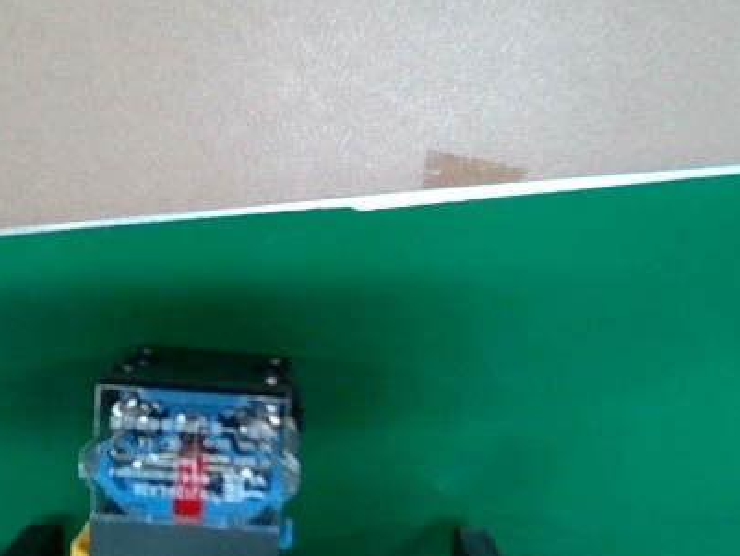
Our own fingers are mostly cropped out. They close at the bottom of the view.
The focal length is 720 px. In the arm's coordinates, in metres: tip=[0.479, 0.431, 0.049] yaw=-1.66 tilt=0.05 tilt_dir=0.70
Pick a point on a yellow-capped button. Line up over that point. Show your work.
Yellow-capped button: pixel (189, 483)
Going straight down, the gripper lands at: (264, 551)
Gap right in the image: about -0.010 m
Gap up in the image: about 0.029 m
Image right, in the arm's axes = (cos(yaw), sin(yaw)) = (cos(-1.66), sin(-1.66)) = (-0.089, -0.996)
Image up, in the arm's axes = (-sin(yaw), cos(yaw)) = (0.996, -0.089)
Move = gap right * image right + gap up * image up = -0.010 * (-0.089, -0.996) + 0.029 * (0.996, -0.089) = (0.030, 0.007) m
New position = tip + move = (0.479, 0.431) + (0.030, 0.007) = (0.509, 0.438) m
Length of the move = sqrt(0.030^2 + 0.007^2) = 0.031 m
Already lined up (within 0.02 m)? 0.031 >= 0.02, so no
